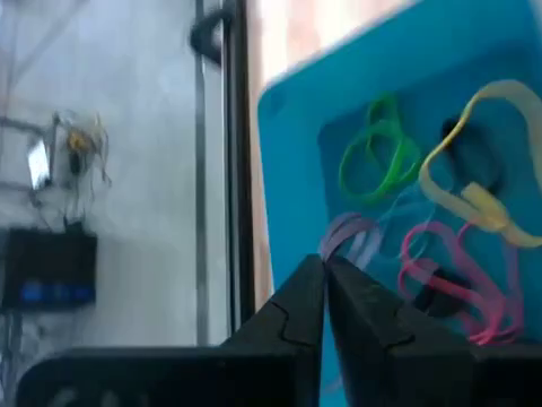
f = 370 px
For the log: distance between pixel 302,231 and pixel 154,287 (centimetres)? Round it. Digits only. 191
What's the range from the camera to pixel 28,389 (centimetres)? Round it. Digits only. 4
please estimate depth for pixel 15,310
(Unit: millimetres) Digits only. 2095
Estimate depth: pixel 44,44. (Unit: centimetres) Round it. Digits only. 377
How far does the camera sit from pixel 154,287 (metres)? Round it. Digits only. 2.02
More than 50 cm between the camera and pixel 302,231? No.
